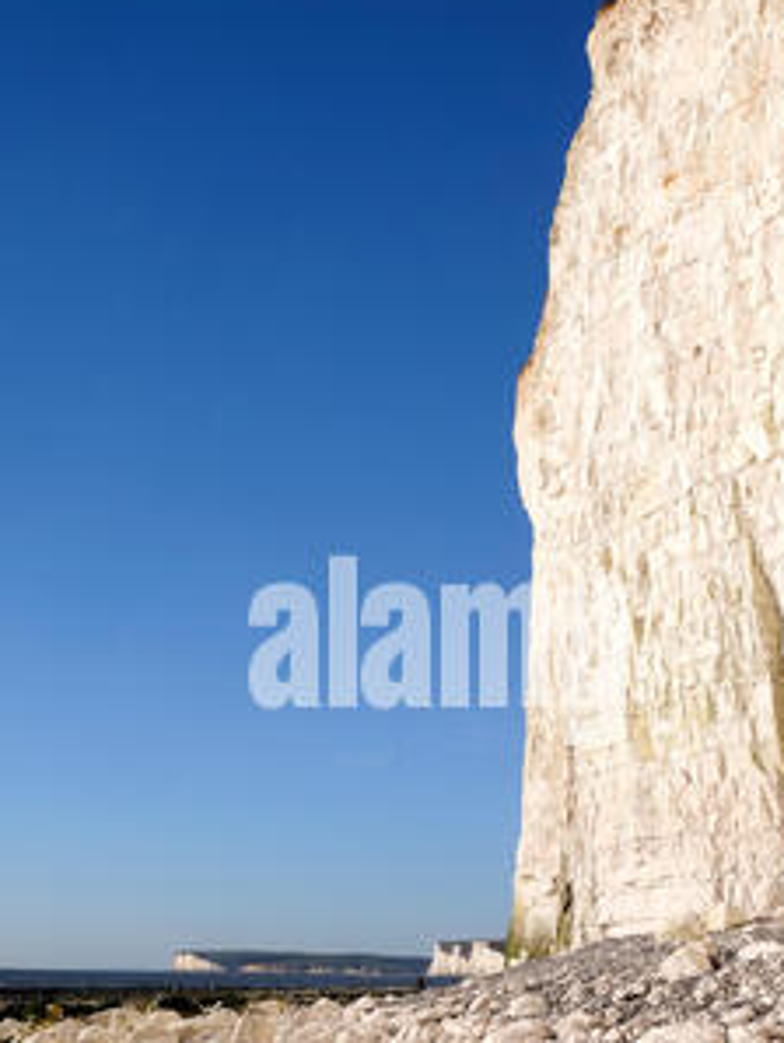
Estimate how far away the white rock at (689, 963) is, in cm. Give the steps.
Edges: (659, 968), (712, 959)
Real span: about 36.8 cm
Span in the image = sqrt((712 - 659)^2 + (968 - 959)^2) = 54 px
Focal length: about 1230 px
Distance from the camera = focal length * real span / span in the image = 1230 * 36.8 / 54 = 838.2 cm
